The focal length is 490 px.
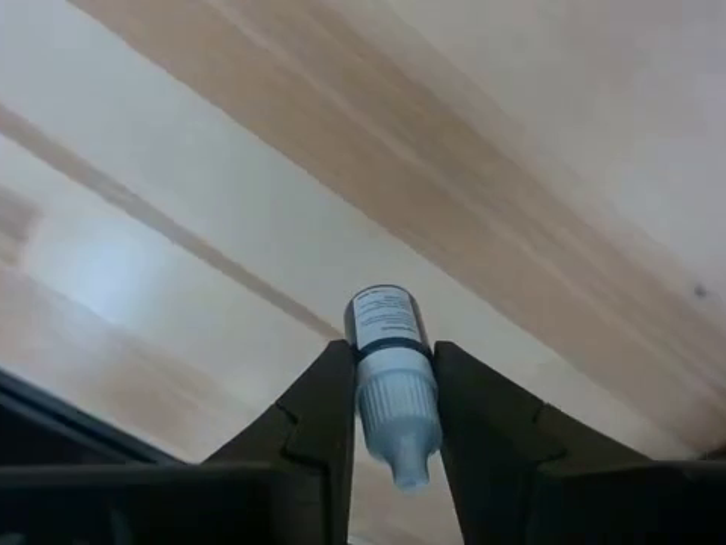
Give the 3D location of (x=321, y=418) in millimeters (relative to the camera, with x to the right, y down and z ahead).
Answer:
(-6, 21, 70)

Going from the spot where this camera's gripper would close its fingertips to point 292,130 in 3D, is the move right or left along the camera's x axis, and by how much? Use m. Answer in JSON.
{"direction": "left", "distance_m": 0.025}

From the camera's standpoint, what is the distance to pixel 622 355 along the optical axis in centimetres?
16.4

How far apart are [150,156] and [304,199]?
45 millimetres

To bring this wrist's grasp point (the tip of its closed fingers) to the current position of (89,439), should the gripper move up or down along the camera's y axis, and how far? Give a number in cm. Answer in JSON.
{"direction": "down", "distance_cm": 5.2}

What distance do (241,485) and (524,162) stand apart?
0.114m

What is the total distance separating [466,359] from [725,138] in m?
0.089

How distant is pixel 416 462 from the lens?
0.283ft

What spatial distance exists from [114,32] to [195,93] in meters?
0.023

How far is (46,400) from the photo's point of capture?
19.4cm

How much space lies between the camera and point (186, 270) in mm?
156

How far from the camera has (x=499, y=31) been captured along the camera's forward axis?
111mm

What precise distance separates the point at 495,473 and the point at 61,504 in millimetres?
56

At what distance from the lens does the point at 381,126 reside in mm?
125

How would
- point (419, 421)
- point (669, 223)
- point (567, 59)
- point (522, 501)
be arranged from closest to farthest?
1. point (522, 501)
2. point (419, 421)
3. point (567, 59)
4. point (669, 223)

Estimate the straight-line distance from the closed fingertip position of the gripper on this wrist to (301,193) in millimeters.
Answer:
55

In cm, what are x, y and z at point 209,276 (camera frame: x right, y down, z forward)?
(-4.9, 0.1, 15.6)

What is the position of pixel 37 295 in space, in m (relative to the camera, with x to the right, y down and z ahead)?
(-0.115, 0.008, 0.168)

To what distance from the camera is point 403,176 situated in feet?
0.432

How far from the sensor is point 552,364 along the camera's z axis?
0.165 meters

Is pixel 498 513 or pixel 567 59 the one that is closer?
pixel 498 513

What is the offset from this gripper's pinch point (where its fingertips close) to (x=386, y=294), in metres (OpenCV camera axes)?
(-0.001, -0.014, 0.008)

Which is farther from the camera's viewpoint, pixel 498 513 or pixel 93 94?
pixel 93 94

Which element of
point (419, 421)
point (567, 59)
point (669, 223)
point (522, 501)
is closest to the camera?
point (522, 501)

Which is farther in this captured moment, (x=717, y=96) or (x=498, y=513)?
(x=717, y=96)

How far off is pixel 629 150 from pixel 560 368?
7.5 cm

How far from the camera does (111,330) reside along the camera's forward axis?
0.572 feet
